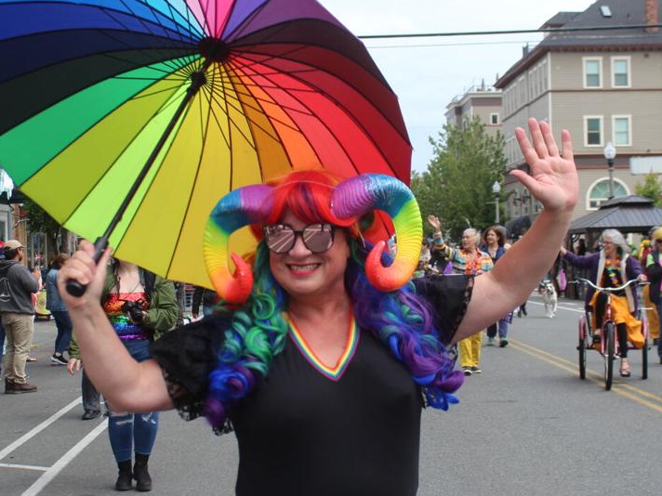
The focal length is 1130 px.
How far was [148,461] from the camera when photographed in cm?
891

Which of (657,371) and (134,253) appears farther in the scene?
(657,371)

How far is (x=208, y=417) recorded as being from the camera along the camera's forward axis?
2642mm

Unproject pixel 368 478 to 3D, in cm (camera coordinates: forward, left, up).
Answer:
(262, -9, -54)

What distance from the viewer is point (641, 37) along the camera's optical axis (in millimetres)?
70178

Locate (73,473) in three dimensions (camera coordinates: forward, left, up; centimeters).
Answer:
(910, 208, -182)

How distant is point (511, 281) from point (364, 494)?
695 mm

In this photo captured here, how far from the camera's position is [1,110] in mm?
2786

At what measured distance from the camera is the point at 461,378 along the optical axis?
2977mm

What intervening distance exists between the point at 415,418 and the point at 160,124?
993 mm

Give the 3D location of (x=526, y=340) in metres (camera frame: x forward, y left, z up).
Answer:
(21.43, -3.71, -1.75)

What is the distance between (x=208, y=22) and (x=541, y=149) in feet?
2.97

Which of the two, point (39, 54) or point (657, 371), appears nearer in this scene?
point (39, 54)

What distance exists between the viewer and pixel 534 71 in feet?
251

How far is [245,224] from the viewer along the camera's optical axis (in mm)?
2748

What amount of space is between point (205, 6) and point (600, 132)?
7063cm

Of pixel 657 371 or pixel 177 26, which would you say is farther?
pixel 657 371

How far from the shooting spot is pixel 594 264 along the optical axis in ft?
48.0

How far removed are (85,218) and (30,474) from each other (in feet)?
22.6

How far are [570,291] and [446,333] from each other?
42825mm

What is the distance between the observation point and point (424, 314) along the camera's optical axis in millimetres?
2838
